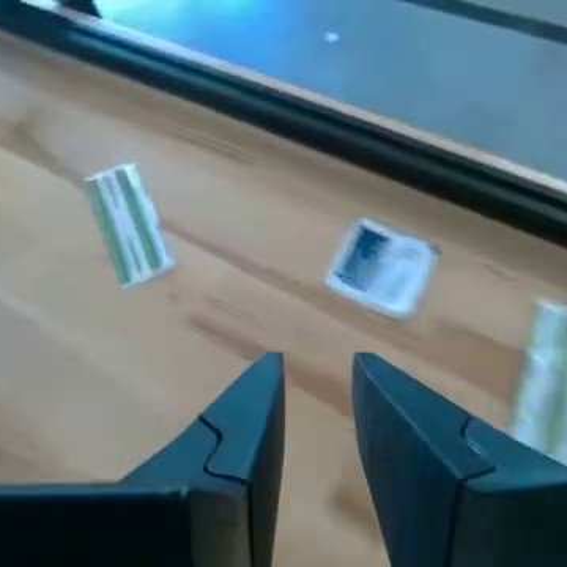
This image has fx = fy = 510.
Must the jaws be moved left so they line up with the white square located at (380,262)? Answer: no
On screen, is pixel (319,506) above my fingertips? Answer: no
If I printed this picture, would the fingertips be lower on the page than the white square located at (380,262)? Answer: yes
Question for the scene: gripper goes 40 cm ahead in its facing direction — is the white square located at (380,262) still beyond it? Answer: no
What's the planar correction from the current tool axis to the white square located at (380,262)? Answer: 4.9 cm right, 3.6 cm down
